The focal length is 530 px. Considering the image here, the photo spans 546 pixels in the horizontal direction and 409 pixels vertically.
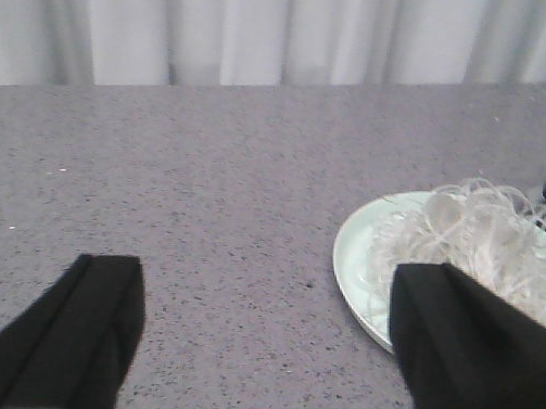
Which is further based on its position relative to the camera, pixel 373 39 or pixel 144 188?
pixel 373 39

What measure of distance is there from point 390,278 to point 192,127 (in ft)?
0.954

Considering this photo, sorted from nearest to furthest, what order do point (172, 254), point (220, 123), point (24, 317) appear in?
point (24, 317) < point (172, 254) < point (220, 123)

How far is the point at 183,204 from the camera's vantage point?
47.3 centimetres

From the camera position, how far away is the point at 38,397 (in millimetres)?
74

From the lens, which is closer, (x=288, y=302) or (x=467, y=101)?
(x=288, y=302)

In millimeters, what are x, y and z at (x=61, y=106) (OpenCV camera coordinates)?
(-241, -111, 603)

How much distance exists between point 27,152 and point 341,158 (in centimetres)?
31.3

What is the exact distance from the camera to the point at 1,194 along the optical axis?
0.474 m

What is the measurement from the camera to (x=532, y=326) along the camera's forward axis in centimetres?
8.5

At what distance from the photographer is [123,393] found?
0.330 metres

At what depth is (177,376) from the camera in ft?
1.118

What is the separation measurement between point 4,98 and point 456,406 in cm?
64.7

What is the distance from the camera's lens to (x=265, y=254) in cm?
42.9

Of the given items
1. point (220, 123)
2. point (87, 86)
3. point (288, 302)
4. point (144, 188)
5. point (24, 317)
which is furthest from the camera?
point (87, 86)

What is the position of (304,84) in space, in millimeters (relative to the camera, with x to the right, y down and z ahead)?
(42, -159, 693)

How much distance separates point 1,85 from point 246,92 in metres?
0.294

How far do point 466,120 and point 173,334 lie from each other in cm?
42.8

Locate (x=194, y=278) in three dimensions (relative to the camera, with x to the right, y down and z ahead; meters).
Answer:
(-0.059, 0.055, 0.406)

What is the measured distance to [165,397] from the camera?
330 millimetres

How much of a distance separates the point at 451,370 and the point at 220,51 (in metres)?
0.610

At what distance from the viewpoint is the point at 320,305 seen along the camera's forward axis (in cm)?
39.1

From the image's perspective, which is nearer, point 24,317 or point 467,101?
point 24,317
